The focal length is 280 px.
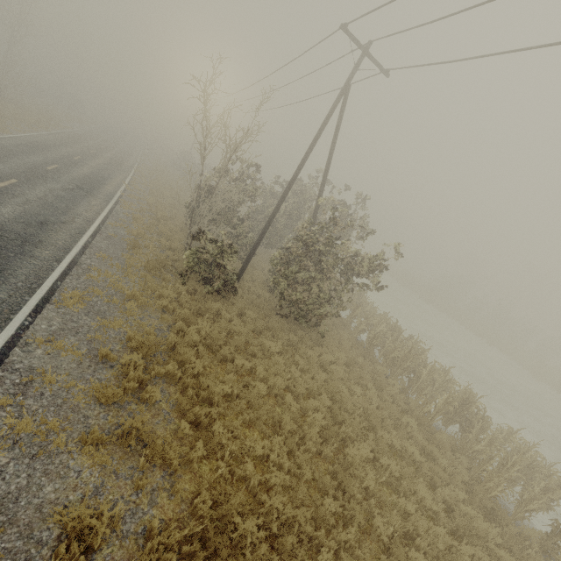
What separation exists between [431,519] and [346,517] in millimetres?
2964

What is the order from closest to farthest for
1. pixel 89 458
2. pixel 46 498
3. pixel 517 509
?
pixel 46 498 < pixel 89 458 < pixel 517 509

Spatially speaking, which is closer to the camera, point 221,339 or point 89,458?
point 89,458

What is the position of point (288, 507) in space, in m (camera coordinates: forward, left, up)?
(5.34, -0.16, -4.31)

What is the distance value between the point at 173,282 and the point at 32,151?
15.5 m

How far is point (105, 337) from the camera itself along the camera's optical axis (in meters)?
7.48

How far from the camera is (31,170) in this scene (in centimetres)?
1491

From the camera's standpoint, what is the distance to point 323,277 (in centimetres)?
1141

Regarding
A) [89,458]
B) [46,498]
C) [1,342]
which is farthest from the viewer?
[1,342]

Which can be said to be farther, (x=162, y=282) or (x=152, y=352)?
(x=162, y=282)

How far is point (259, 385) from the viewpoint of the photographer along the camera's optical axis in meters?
8.30

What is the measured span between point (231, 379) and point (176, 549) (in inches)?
179

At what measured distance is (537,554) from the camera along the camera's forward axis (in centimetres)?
763

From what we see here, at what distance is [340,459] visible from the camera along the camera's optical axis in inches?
284

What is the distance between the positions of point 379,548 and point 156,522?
484cm

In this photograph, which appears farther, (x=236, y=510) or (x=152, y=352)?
(x=152, y=352)

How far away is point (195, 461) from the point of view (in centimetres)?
562

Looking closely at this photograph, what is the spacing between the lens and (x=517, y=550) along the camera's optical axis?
7.52 meters

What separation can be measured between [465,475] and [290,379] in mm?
6077
